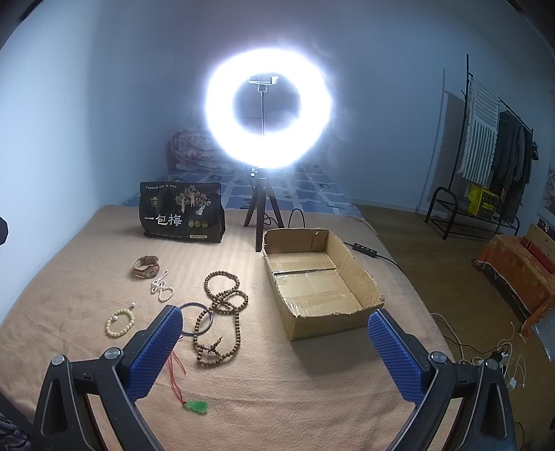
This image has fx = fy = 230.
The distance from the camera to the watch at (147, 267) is 411 millimetres.
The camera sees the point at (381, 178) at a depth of 1868 millimetres.
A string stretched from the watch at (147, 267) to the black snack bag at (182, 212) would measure 182 millimetres.
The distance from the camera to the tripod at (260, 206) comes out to 554 millimetres.
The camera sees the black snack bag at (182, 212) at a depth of 543 millimetres.
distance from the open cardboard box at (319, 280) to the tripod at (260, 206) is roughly 228 millimetres
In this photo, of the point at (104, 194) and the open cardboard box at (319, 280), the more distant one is the point at (104, 194).
